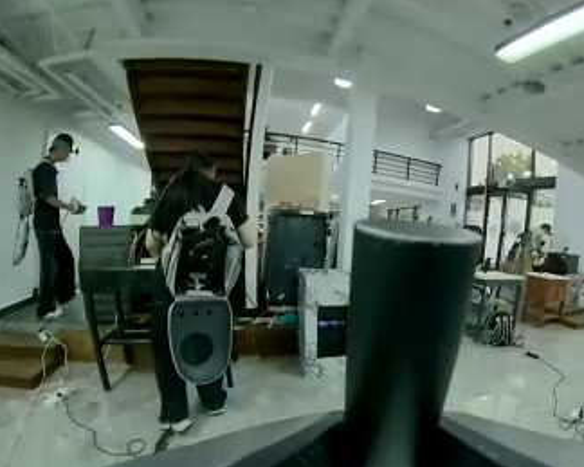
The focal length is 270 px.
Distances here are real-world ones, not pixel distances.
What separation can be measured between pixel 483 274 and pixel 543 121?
7.641ft

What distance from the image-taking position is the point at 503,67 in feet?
6.476

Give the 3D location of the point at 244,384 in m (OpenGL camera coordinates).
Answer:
(-0.406, -1.097, -1.884)

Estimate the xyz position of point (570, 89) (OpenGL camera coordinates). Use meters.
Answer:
(2.338, 1.499, -1.551)

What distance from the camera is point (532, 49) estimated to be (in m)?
1.256

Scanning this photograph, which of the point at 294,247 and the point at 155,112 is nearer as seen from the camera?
the point at 294,247

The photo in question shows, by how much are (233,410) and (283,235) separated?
1.546 metres

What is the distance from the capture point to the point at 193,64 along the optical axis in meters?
2.663

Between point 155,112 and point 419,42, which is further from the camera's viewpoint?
point 155,112

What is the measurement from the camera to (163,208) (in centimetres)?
146.1

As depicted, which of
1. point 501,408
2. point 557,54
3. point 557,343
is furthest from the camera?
point 557,343

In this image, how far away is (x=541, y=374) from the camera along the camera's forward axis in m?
1.524

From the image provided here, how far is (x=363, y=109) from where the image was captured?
244.6 centimetres

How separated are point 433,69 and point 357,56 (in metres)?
0.803

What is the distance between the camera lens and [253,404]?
1.636m

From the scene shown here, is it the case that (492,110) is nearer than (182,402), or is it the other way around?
(182,402)

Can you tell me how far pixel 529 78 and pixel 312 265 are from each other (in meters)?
2.938

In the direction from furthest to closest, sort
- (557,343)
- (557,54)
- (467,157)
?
(467,157) > (557,343) > (557,54)

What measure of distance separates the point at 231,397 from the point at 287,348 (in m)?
0.756

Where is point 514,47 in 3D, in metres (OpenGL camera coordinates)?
(1.386, 1.394, -1.332)

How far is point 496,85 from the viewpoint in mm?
2296

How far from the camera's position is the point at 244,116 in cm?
318.0

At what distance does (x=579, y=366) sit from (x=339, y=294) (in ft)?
8.476
